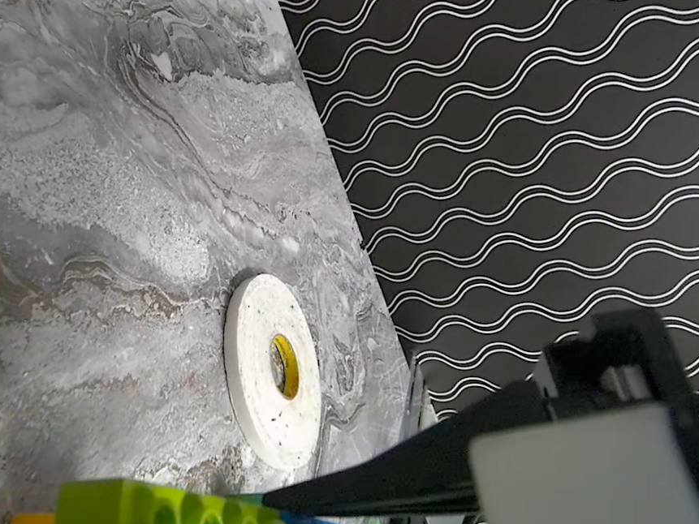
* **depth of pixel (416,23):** 62.7cm.
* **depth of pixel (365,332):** 59.3cm.
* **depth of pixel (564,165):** 64.8cm.
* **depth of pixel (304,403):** 38.9cm.
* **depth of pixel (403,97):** 65.6cm.
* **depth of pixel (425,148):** 67.0cm.
